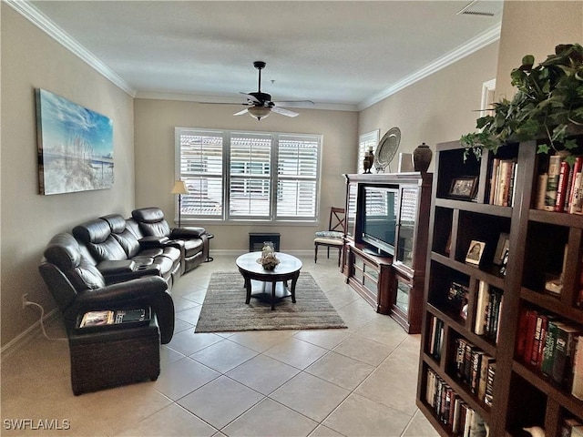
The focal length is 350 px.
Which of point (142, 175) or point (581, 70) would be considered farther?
point (142, 175)

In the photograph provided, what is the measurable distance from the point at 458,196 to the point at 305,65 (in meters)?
2.90

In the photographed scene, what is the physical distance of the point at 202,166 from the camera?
21.2 feet

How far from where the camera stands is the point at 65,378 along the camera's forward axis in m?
2.57

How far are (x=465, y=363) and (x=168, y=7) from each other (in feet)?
11.1

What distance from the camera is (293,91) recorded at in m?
5.69

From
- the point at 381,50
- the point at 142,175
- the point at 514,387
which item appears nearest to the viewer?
the point at 514,387

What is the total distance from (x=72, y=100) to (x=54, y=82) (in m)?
0.41

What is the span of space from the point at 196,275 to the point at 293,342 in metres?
2.53

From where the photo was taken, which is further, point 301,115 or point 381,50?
point 301,115

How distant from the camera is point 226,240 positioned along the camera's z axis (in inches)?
261

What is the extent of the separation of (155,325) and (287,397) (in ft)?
3.54

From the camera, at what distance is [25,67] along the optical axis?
2994mm

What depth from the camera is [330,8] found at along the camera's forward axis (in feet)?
9.25

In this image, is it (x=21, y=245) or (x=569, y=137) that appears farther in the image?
(x=21, y=245)

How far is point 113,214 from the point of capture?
504 centimetres

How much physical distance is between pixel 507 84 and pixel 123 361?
3.14 metres

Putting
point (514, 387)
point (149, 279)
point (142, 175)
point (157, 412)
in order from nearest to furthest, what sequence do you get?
point (514, 387)
point (157, 412)
point (149, 279)
point (142, 175)

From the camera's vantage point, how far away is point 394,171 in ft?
16.8

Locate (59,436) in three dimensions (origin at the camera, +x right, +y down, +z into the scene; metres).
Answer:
(-1.35, 1.27, 2.04)

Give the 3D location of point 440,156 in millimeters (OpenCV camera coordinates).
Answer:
(957, -401, 2250)

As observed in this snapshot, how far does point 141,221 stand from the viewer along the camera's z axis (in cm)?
539

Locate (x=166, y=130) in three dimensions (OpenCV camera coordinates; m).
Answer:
(-2.25, -1.58, 6.29)
